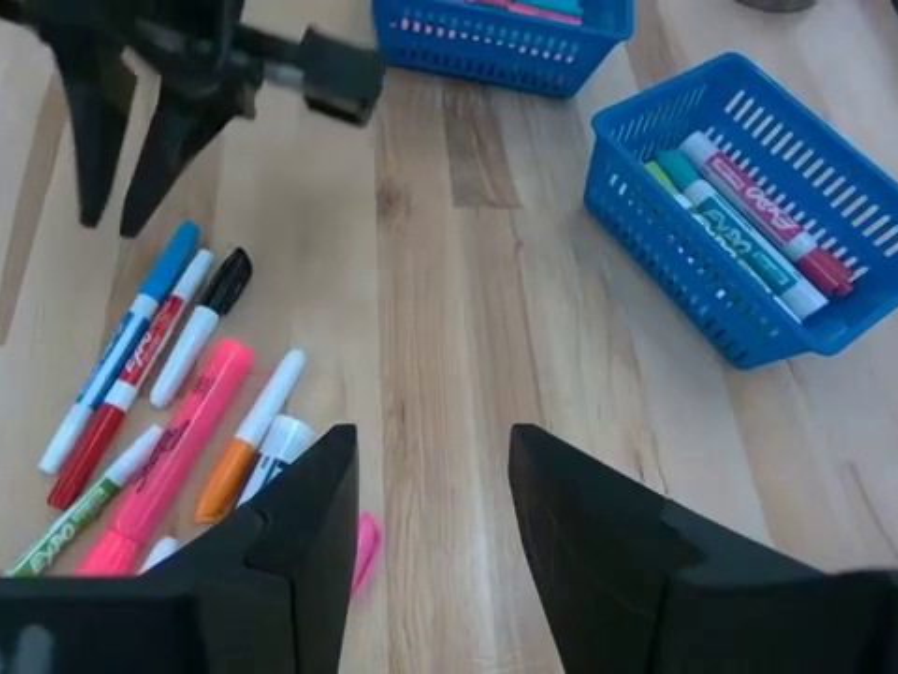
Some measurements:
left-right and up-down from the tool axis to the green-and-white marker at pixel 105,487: 4.8 inches left / 3.5 inches down
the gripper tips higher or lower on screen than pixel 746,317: lower
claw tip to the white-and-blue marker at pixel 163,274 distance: 8.8 inches
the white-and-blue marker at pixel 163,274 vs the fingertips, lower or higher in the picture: higher
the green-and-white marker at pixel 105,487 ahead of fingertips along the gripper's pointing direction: 4.6 inches
